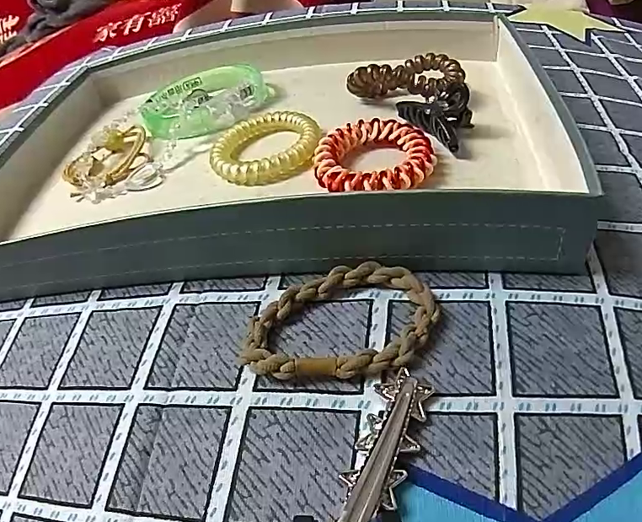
- closest between the surface at (620, 279) and the surface at (448, 92): The surface at (620, 279)
- closest between the surface at (228, 250) and the surface at (151, 73): The surface at (228, 250)
- closest between the surface at (81, 165) and the surface at (418, 168): The surface at (418, 168)
- depth of the surface at (212, 195): 23.4 centimetres
